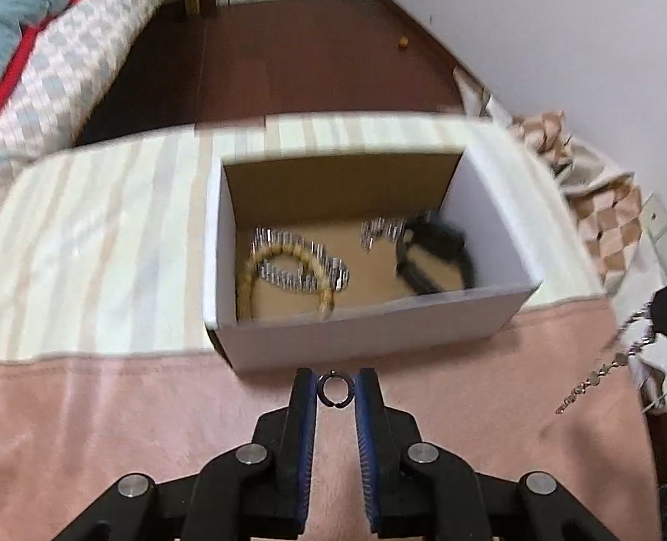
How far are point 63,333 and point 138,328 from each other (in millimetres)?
63

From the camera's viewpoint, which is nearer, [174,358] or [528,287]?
[528,287]

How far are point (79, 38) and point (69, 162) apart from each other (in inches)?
15.61

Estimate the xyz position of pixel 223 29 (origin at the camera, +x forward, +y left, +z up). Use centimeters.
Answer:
(150.7, 51.7, 114.4)

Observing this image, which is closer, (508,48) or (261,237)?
(261,237)

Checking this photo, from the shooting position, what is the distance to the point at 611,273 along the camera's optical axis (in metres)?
0.56

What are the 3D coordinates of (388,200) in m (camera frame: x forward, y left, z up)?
(0.284, -0.041, 0.053)

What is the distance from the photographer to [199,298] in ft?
0.82

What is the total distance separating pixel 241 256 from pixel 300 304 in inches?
2.25

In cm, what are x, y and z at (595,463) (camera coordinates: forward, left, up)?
(19.6, -18.2, -13.3)

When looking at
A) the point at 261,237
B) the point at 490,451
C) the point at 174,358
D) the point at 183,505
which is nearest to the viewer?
the point at 183,505

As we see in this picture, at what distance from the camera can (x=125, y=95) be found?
1.16 m

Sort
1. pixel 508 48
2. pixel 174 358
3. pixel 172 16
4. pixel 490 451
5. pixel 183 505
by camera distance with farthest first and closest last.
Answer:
pixel 172 16
pixel 508 48
pixel 174 358
pixel 490 451
pixel 183 505

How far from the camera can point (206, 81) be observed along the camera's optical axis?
121.3 centimetres

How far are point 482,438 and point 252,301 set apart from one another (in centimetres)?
17.3

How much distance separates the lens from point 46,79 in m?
0.41

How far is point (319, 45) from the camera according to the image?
1.41 metres

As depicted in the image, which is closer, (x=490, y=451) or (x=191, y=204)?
(x=490, y=451)

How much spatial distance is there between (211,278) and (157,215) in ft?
0.47

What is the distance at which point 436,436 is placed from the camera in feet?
0.69

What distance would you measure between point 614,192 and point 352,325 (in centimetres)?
72.2

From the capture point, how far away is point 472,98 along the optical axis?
2.632 ft

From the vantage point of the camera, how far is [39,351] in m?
0.21
